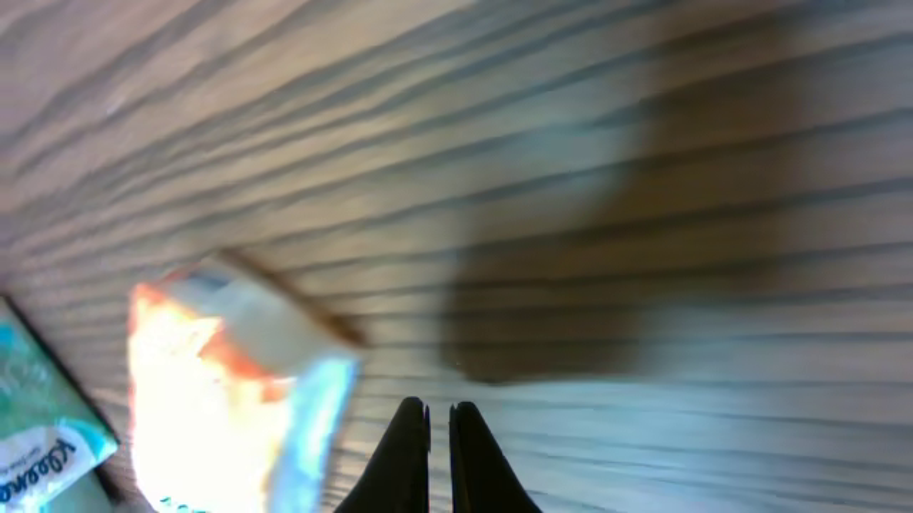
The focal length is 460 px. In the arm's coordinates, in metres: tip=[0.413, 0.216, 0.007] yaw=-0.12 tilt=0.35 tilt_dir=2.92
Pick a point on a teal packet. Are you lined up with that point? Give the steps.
Teal packet: at (59, 442)
Going straight down, the gripper lands at: (471, 385)
Offset right in the image ≈ -0.152 m
Offset up in the image ≈ -0.059 m
Image right, in the arm's axes = (cos(yaw), sin(yaw)) = (cos(-0.12), sin(-0.12)) = (0.993, -0.120)
Image up, in the arm's axes = (-sin(yaw), cos(yaw)) = (0.120, 0.993)
Move = offset right × image right + offset up × image up = -0.152 × (0.993, -0.120) + (-0.059) × (0.120, 0.993) = (-0.158, -0.040) m
Target = tip + move = (0.413, 0.216) + (-0.158, -0.040) = (0.255, 0.176) m
Distance to move = √((-0.158)² + (-0.040)²) = 0.163 m
Lined up (within 0.02 m)? 0.163 ≥ 0.02, so no
